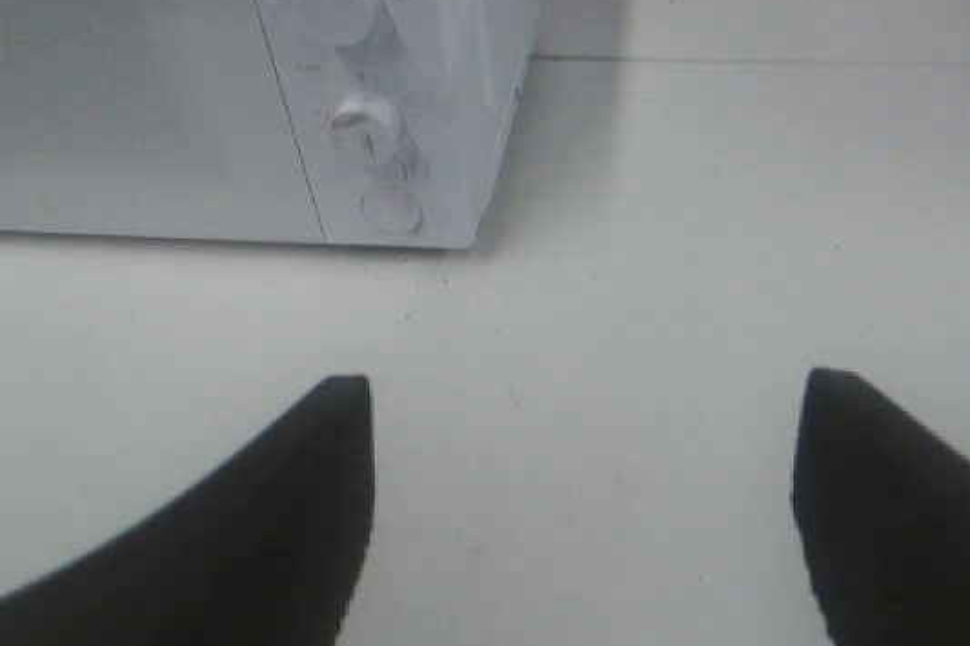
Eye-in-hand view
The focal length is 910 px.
The button at column 390, row 208 is roughly 3.5 cm across.
